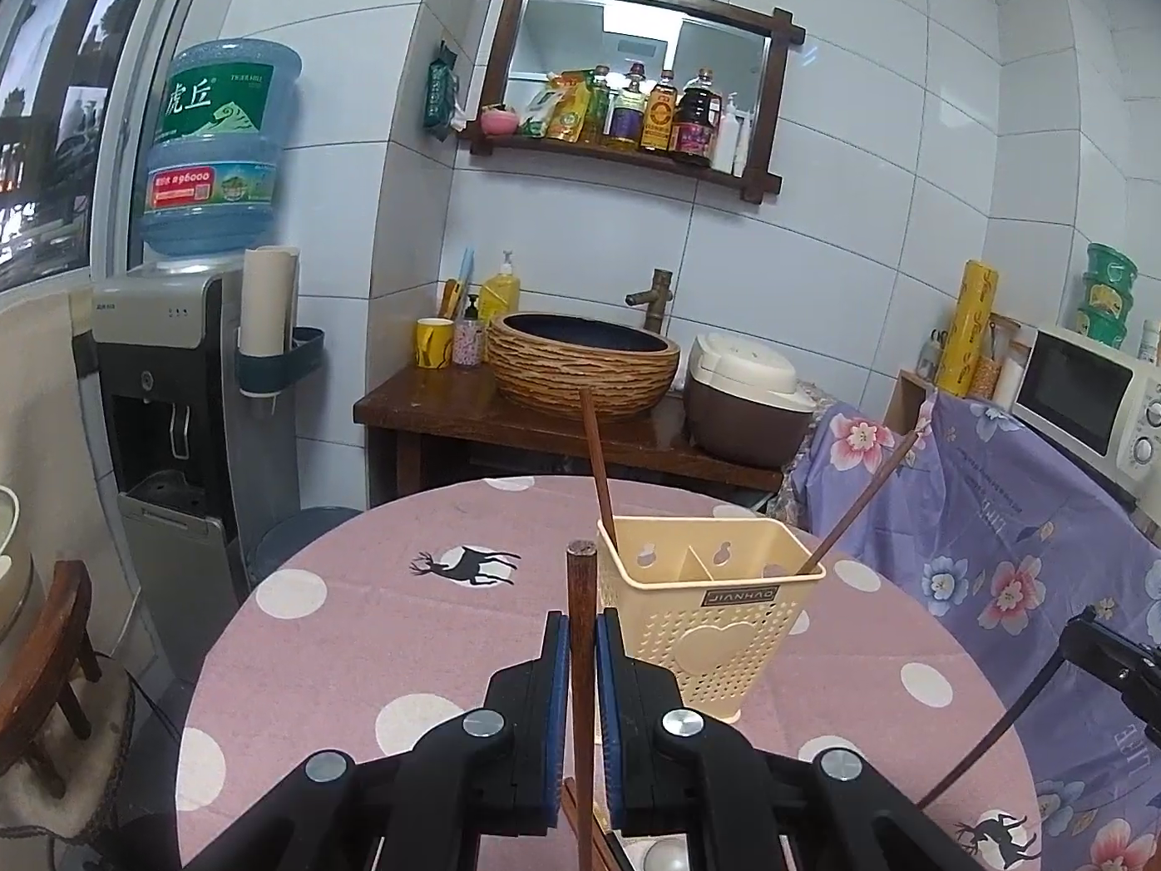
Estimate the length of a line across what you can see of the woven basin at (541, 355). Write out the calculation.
Actual size ≈ 35.2 cm
Edges: (487, 353), (672, 379)
Size in pixels = sqrt((672 - 487)^2 + (379 - 353)^2) = 187 px
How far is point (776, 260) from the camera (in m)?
1.14
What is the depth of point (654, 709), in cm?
8.2
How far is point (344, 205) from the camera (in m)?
0.74
